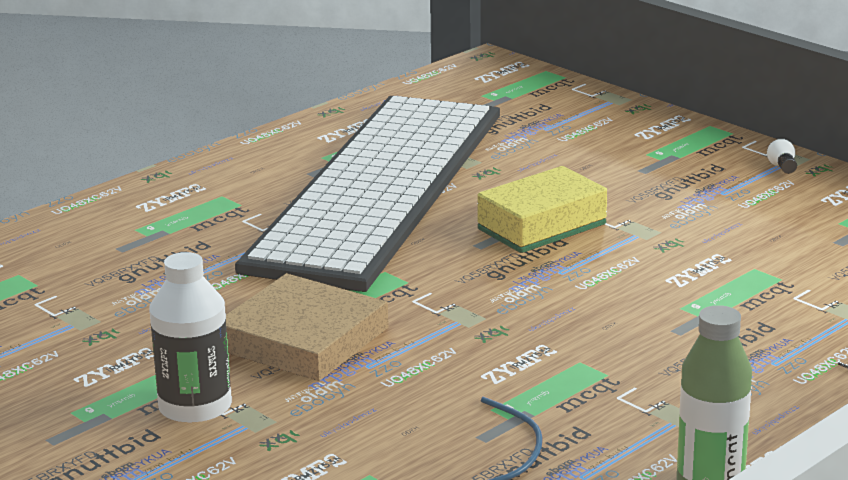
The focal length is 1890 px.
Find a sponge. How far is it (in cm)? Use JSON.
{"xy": [542, 209], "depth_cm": 179.0}
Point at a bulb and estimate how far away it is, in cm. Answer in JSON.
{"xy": [782, 155], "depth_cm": 193.7}
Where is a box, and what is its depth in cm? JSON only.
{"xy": [304, 326], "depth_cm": 161.5}
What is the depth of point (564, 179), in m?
1.849
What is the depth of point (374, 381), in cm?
158.3
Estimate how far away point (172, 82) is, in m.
4.570
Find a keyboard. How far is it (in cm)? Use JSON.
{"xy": [370, 194], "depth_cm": 187.8}
